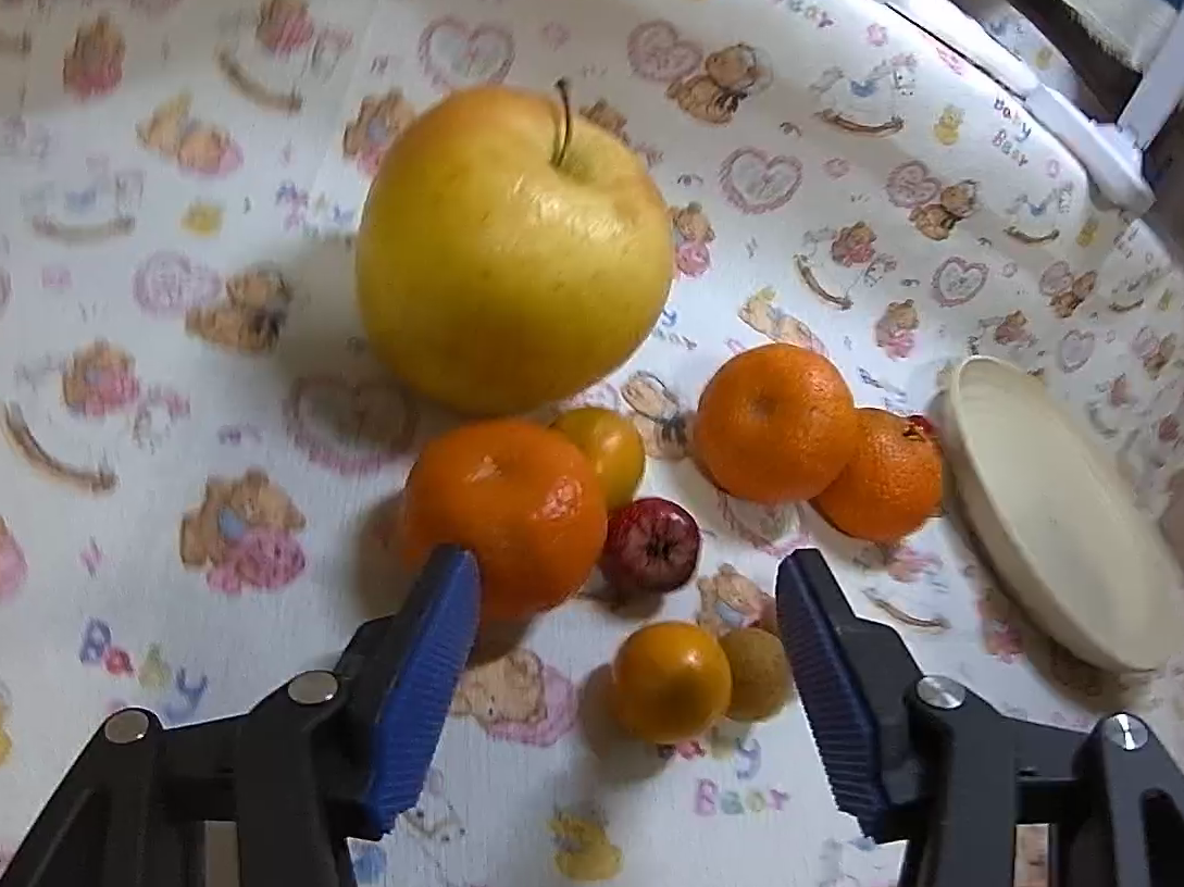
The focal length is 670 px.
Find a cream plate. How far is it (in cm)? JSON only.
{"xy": [1059, 529], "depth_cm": 29.6}
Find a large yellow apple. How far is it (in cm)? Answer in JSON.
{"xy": [511, 247], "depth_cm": 14.3}
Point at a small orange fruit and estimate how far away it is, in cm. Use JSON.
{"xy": [670, 682], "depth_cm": 13.3}
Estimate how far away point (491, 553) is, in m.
0.127
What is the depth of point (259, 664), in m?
0.115
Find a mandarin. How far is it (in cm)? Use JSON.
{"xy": [506, 507], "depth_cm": 13.0}
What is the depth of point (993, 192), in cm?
28.3
